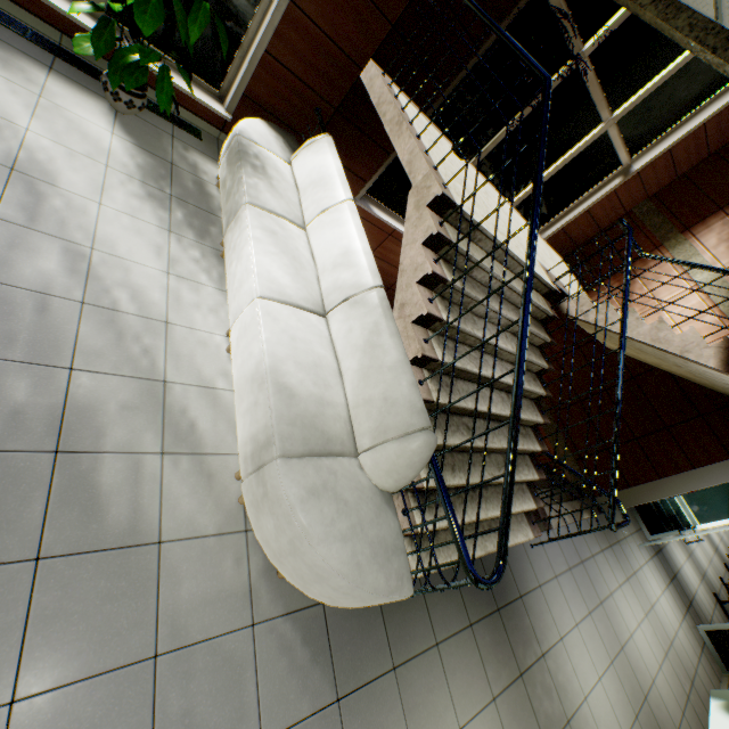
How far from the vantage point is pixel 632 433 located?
262 inches

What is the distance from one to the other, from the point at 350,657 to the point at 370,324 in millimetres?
2214

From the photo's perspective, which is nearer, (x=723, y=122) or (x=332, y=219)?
(x=332, y=219)

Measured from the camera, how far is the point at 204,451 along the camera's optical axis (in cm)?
239

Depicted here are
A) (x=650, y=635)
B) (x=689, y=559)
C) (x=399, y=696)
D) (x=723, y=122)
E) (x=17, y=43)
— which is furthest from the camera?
(x=689, y=559)

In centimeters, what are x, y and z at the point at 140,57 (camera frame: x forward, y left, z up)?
(296, 181, 249)

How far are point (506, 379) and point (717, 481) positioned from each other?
4812 millimetres

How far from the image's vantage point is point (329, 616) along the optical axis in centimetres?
238

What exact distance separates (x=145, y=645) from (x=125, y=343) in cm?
171

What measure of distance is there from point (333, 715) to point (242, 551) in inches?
41.7

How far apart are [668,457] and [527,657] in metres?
4.75

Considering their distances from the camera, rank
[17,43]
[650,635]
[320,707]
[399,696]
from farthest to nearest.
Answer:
[650,635] > [17,43] > [399,696] > [320,707]

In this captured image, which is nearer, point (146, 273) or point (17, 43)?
point (146, 273)

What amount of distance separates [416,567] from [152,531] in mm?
1764

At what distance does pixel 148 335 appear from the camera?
2.54 m

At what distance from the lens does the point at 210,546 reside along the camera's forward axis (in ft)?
6.98

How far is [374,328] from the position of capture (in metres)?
2.67

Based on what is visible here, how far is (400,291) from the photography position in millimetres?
3121

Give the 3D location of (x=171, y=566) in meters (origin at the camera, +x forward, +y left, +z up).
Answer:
(1.96, 1.04, -1.08)

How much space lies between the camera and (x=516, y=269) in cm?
414

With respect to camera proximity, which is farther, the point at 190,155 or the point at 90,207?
the point at 190,155

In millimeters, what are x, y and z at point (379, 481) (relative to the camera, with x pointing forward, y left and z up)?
(2359, -100, -756)

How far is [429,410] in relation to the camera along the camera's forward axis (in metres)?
3.16
